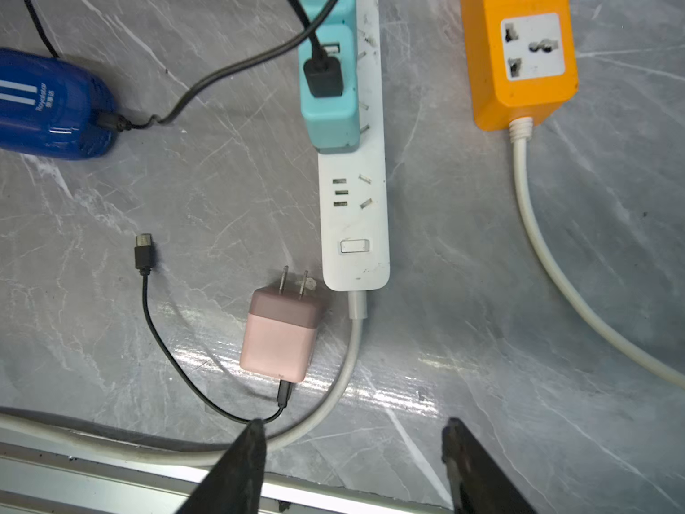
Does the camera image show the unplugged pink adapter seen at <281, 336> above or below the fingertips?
The unplugged pink adapter seen at <281, 336> appears above the fingertips in the camera image.

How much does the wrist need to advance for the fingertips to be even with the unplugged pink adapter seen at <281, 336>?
79 mm in the pointing direction.

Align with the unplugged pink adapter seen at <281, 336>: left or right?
Going by the photo, left.

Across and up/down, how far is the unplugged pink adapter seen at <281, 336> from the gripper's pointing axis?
Shift 45 mm to the left and 27 mm down.

